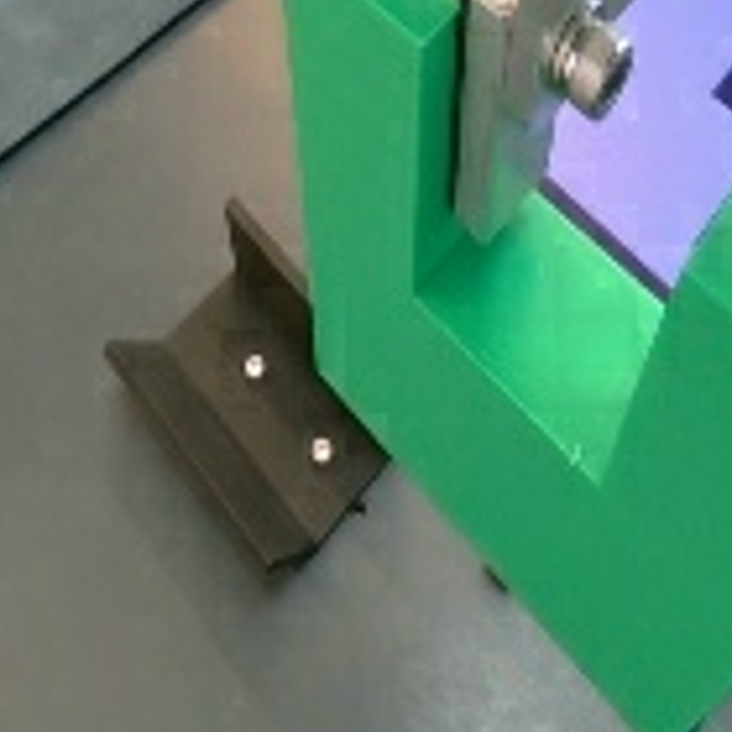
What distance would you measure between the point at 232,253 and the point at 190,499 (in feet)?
0.328

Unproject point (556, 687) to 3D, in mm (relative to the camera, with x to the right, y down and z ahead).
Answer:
(85, 107, 370)

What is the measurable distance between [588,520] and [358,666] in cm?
24.7

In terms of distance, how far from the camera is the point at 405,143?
127 millimetres

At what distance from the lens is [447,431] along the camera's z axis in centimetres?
16.9

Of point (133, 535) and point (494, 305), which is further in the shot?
point (133, 535)

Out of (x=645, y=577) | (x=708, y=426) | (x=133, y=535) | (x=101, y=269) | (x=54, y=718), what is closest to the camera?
(x=708, y=426)

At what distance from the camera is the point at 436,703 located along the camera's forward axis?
368 mm

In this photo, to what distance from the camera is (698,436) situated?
0.111 metres

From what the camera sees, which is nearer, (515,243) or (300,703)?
(515,243)

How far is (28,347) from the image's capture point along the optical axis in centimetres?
43.8

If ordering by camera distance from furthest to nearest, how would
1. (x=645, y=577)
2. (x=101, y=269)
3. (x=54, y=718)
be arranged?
1. (x=101, y=269)
2. (x=54, y=718)
3. (x=645, y=577)

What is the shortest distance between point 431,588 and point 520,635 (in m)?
0.043

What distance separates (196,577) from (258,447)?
0.181 ft

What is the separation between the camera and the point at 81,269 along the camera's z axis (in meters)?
0.457

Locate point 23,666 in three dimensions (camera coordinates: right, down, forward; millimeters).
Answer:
(-155, 101, 375)

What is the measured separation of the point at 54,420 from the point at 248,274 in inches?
4.47

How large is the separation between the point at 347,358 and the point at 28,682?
0.852 feet

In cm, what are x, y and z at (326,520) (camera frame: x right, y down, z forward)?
(-1.9, 5.5, 39.4)

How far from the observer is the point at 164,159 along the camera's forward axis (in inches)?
19.15

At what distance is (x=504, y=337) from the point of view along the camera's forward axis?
147mm

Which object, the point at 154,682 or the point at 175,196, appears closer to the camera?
the point at 154,682

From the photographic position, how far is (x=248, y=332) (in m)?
0.434
